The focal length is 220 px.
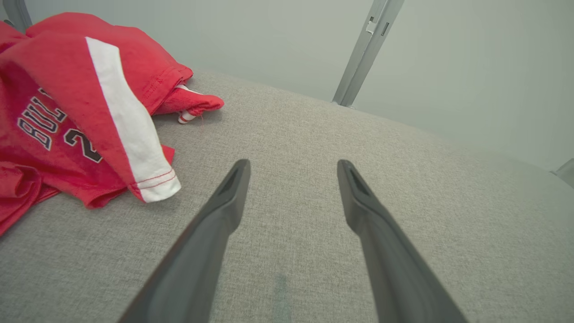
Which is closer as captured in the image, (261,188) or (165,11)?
(261,188)

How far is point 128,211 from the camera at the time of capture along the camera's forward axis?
0.170 m

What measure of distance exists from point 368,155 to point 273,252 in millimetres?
193

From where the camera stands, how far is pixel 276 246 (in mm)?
179

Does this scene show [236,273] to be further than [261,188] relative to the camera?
No

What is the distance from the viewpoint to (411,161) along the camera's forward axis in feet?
1.043

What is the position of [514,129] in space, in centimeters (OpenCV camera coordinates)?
(82.0, -8.6, 75.4)

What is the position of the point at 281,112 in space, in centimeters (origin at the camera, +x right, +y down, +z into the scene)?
(-0.8, -6.3, 33.2)

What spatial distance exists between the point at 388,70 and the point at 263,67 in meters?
0.381

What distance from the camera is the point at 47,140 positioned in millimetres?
158

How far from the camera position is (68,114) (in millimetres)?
140

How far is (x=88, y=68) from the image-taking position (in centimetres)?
14.5

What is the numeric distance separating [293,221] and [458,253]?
0.174 m

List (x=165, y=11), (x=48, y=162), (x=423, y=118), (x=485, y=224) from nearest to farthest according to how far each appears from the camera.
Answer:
1. (x=48, y=162)
2. (x=485, y=224)
3. (x=165, y=11)
4. (x=423, y=118)

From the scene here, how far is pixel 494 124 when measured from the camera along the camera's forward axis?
744mm

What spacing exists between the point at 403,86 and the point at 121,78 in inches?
29.20

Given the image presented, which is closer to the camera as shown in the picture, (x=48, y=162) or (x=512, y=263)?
(x=48, y=162)

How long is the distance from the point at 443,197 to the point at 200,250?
0.308m

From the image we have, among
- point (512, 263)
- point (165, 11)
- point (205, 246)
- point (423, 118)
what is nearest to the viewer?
point (205, 246)

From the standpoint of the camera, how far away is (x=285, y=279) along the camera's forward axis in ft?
0.535

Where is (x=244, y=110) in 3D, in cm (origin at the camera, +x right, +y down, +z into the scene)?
(-6.0, -6.1, 31.0)

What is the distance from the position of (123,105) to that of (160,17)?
1.987 feet

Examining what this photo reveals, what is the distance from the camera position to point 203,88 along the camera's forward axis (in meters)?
0.336
